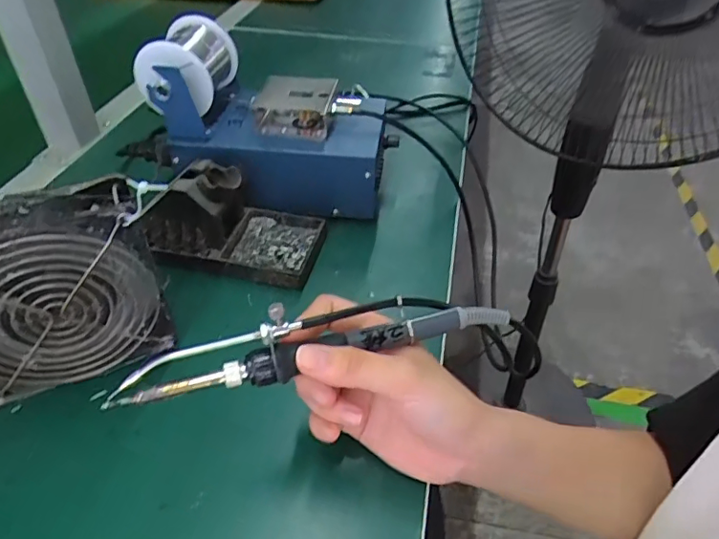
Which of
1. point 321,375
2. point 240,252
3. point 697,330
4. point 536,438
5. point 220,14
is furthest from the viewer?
point 697,330

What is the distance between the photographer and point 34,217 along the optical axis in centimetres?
28.7

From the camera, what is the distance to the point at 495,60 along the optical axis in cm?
58.9

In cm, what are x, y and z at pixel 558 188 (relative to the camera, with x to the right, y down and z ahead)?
(29.5, -12.0, 79.1)

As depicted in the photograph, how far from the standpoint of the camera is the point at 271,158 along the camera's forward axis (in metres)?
0.440

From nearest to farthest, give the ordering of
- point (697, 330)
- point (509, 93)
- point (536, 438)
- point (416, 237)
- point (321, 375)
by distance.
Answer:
point (321, 375)
point (536, 438)
point (416, 237)
point (509, 93)
point (697, 330)

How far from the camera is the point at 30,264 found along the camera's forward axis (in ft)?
0.945

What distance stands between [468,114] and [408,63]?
0.152m

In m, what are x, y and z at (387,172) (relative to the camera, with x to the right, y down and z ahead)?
(0.027, -0.093, 0.513)

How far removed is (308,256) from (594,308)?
1256 millimetres

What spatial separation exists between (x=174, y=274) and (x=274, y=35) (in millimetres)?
574

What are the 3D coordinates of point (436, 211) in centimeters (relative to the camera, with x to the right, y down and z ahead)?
(7.5, -5.6, 51.9)

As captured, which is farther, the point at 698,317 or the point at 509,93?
the point at 698,317

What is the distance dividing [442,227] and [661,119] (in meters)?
0.257

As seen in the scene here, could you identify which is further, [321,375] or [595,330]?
[595,330]

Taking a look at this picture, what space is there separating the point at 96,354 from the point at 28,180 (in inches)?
11.69

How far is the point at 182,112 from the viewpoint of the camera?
1.423 ft

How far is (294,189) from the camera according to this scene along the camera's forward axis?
462 mm

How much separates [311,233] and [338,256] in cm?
3.3

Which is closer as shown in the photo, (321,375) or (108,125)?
(321,375)

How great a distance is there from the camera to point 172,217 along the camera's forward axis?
1.349 feet

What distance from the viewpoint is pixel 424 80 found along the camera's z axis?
2.462 ft

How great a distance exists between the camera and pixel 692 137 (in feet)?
1.828
